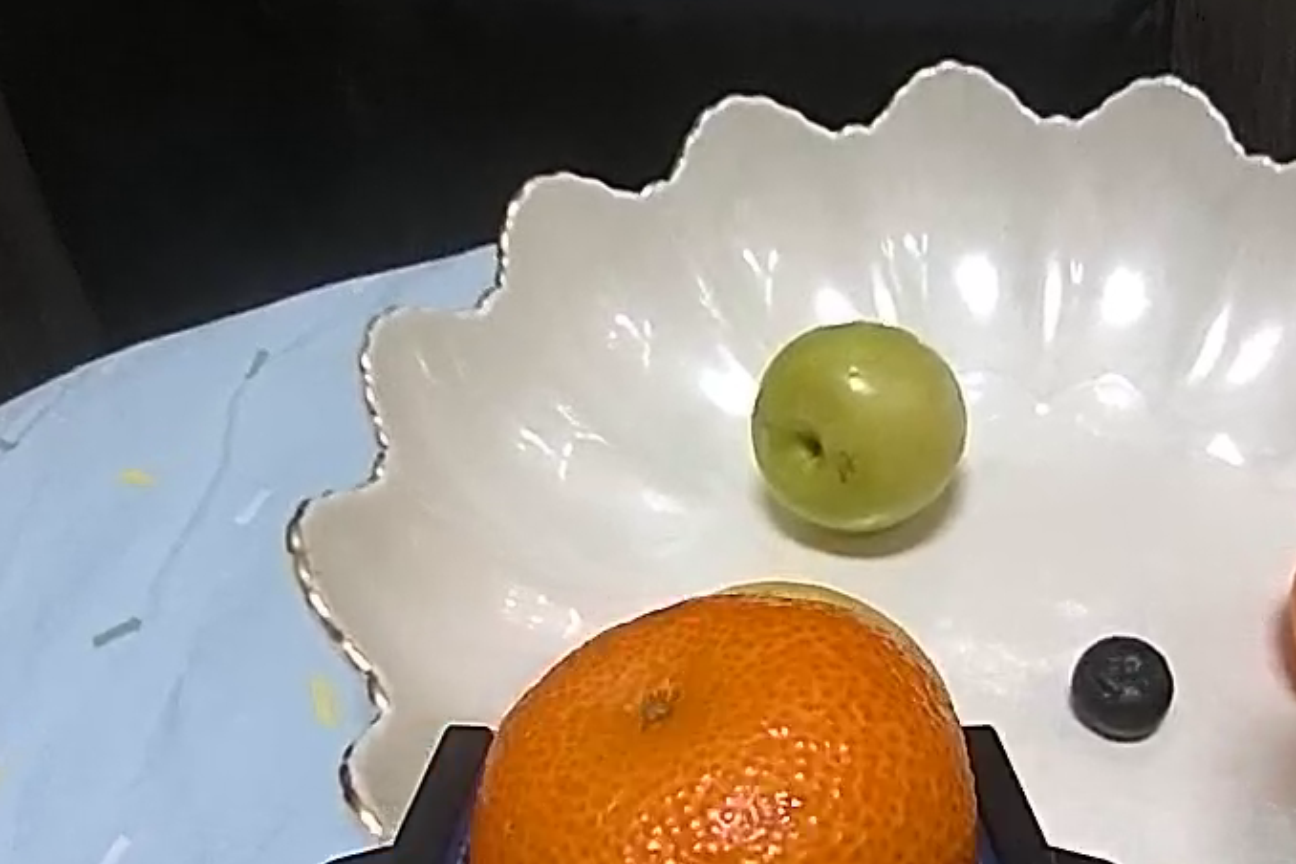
Depth-wise, which is further back, the pale blue cloth or the dark round blueberry?
Answer: pale blue cloth
For the smooth green apple, is its width over 0.025 metres? Answer yes or no.
Answer: Yes.
the big round orange vs the white bowl, which is further away
Answer: white bowl
